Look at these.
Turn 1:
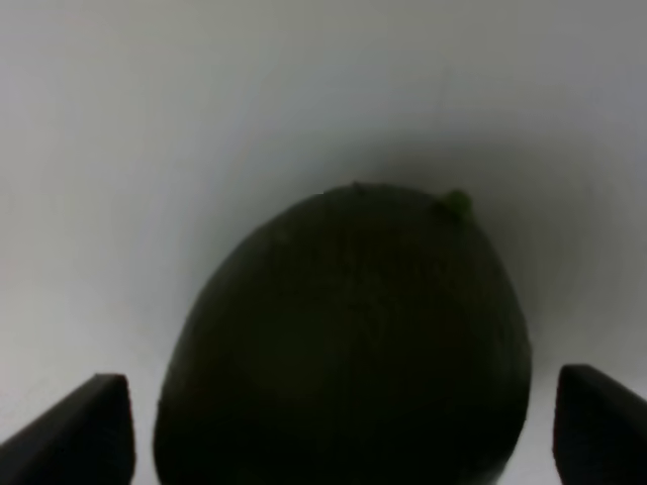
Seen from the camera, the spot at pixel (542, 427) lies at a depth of 6 inches.
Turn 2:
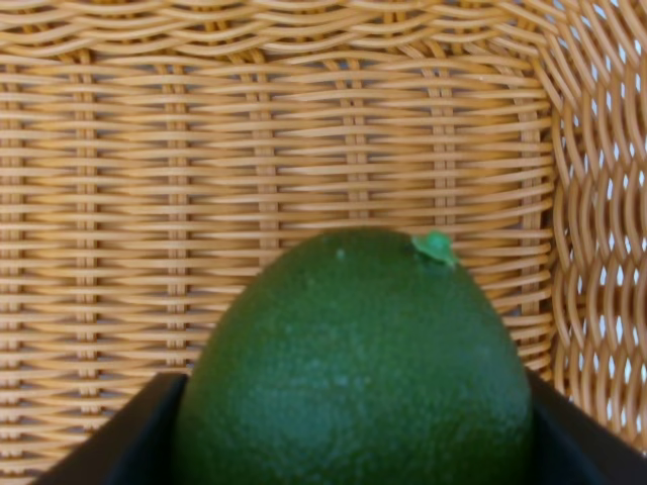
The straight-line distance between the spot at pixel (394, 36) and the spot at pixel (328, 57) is 1 inch.
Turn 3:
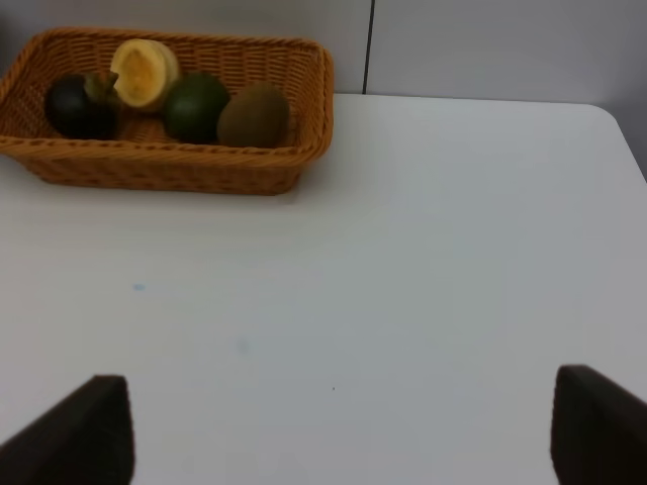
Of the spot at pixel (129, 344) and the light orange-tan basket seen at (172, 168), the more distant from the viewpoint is the light orange-tan basket seen at (172, 168).
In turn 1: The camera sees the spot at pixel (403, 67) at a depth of 5 inches.
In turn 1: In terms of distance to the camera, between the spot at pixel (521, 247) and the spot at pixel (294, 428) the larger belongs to the spot at pixel (521, 247).
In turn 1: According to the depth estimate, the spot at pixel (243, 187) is 5 inches from the camera.
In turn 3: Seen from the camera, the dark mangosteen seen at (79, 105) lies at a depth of 21 inches.
